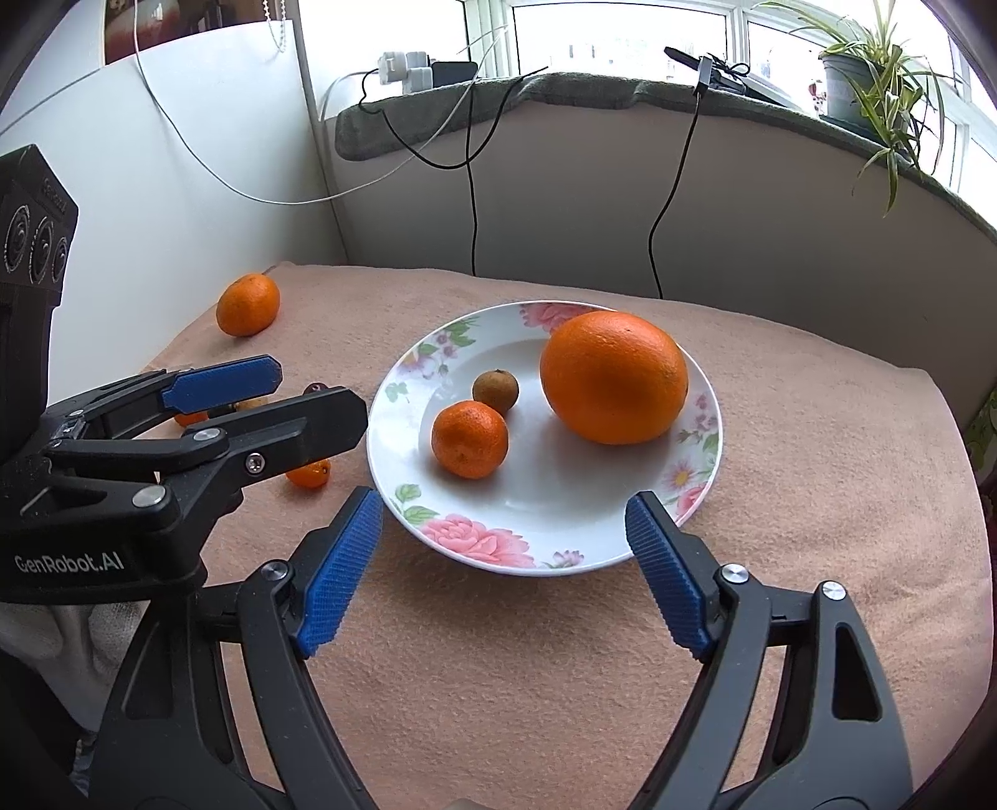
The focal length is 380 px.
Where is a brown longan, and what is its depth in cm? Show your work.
Location: (495, 389)
Opposite edges: (477, 378), (517, 400)
Span in pixels = √((517 − 477)² + (400 − 378)²) = 46 px
Real span ≈ 2.6 cm
Depth = focal length × real span / span in pixels = 380 × 2.6 / 46 = 21.5 cm
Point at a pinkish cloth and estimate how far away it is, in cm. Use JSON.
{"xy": [498, 685], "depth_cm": 11.8}
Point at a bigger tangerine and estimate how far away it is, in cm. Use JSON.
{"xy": [247, 304], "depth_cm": 30.9}
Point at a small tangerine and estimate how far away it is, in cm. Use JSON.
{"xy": [468, 439], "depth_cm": 17.3}
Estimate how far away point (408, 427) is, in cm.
19.8
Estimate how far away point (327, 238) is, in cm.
55.1
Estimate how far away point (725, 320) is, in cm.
27.1
